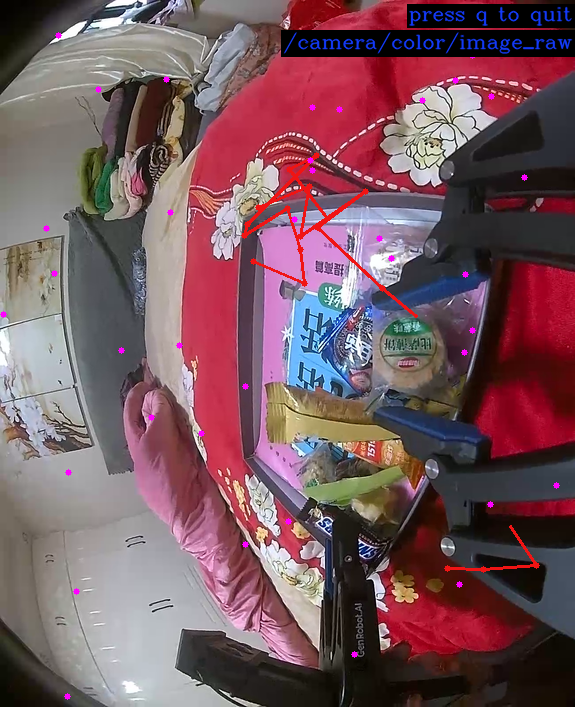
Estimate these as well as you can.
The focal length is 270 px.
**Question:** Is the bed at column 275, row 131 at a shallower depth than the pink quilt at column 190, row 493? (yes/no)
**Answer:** yes

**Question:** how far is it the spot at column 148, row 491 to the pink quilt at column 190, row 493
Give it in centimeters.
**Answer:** 15.2 cm

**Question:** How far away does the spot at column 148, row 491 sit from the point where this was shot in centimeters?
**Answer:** 65.6 cm

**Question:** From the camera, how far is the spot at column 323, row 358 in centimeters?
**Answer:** 22.5 cm

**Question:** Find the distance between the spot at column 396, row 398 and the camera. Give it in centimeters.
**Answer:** 11.9 cm

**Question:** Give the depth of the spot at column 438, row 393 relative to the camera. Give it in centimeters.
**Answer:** 11.6 cm

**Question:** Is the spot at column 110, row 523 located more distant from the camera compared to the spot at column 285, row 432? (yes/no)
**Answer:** yes

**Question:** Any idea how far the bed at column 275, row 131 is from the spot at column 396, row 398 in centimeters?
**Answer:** 27.8 cm

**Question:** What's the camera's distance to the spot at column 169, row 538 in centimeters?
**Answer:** 194.6 cm

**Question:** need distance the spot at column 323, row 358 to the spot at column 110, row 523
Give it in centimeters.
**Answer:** 321.3 cm

